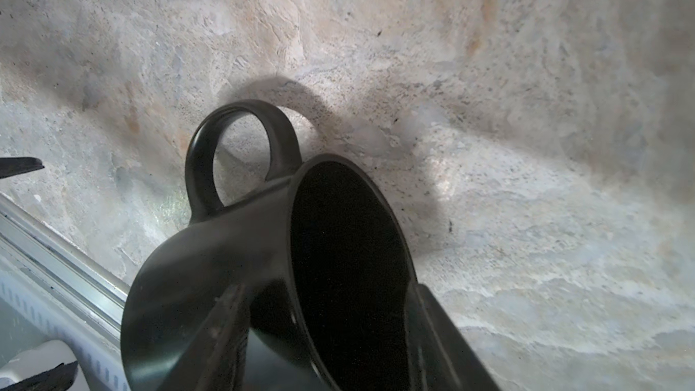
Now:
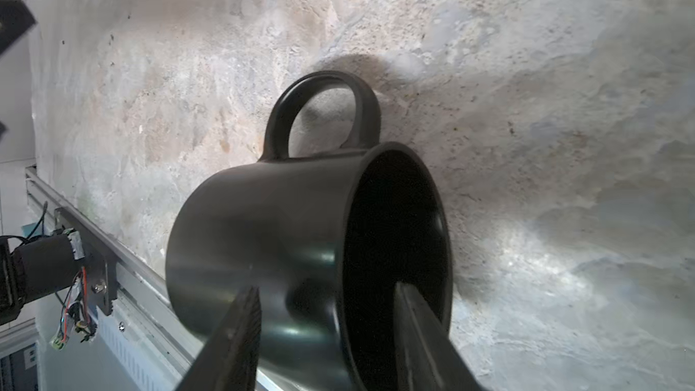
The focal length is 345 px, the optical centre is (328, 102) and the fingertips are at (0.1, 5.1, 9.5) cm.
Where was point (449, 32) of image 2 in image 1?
[422, 128]
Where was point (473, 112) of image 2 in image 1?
[422, 203]
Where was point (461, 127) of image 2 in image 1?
[409, 210]
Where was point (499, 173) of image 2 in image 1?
[429, 254]
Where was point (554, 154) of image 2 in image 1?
[477, 256]
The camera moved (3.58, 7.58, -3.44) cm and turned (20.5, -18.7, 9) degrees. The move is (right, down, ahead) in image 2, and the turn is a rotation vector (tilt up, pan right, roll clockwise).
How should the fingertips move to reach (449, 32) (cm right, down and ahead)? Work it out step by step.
Same point in image 1: (422, 128)
Lens distortion: small
Without the rotation = (422, 128) rotated by (-20.5, 18.7, -9) degrees = (594, 248)
Disparity in y = 248 - 32 = 216 px
Pixels from centre = 248 - 102 = 146 px
Depth = (focal length * move down - pixels from centre * move ahead) / disparity = (345 * 7.58 - 146 * (-3.44)) / 216 = (2615.1 - (-502.24)) / 216 = 3117.34 / 216 = 14.4 cm
Right of the camera = (x - centre x) * depth / focal length = (449 - 328) * 14.4 / 345 = 5.1 cm
Down from the camera = (y - centre y) * depth / focal length = (32 - 102) * 14.4 / 345 = -2.9 cm
Offset = (right, down, depth) - fingertips = (5.1, -2.9, 14.4) - (0.1, 5.1, 9.5) = (5.0, -8.0, 4.9) cm
Between the fingers? no
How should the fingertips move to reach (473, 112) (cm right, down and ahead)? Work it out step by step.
Same point in image 1: (422, 203)
Lens distortion: small
Without the rotation = (422, 203) rotated by (-20.5, 18.7, -9) degrees = (635, 364)
Disparity in y = 364 - 112 = 252 px
Pixels from centre = 364 - 102 = 262 px
Depth = (focal length * move down - pixels from centre * move ahead) / disparity = (345 * 7.58 - 262 * (-3.44)) / 252 = (2615.1 - (-901.28)) / 252 = 3516.38 / 252 = 14.0 cm
Right of the camera = (x - centre x) * depth / focal length = (473 - 328) * 14.0 / 345 = 5.9 cm
Down from the camera = (y - centre y) * depth / focal length = (112 - 102) * 14.0 / 345 = 0.4 cm
Offset = (right, down, depth) - fingertips = (5.9, 0.4, 14.0) - (0.1, 5.1, 9.5) = (5.8, -4.7, 4.5) cm
Between the fingers? no
